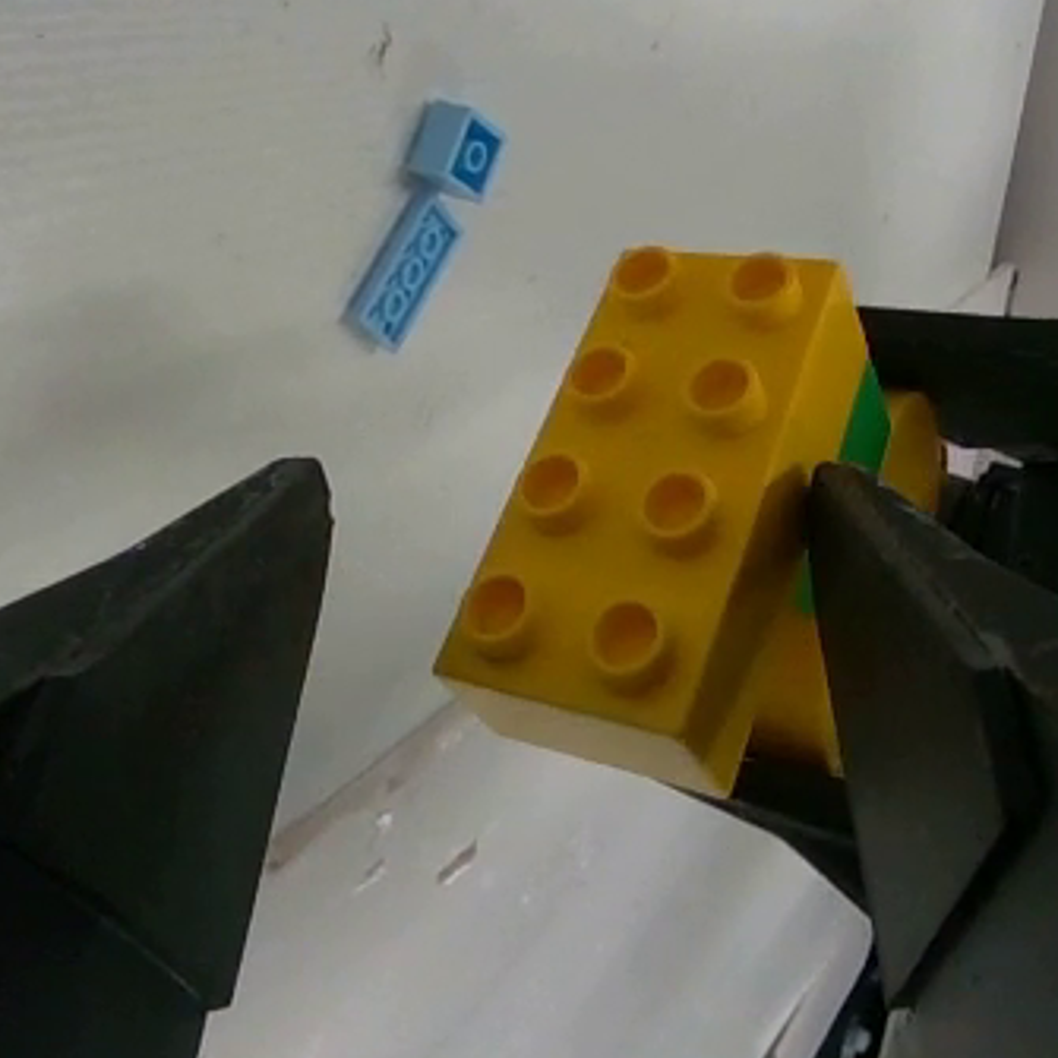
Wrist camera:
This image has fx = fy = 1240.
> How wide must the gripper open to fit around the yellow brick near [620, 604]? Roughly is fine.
34 mm.
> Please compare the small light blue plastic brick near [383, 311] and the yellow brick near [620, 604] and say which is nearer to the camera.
The yellow brick.
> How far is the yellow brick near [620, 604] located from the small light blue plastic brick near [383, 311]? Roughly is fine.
141 mm.
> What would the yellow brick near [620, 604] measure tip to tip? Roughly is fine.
62 mm.
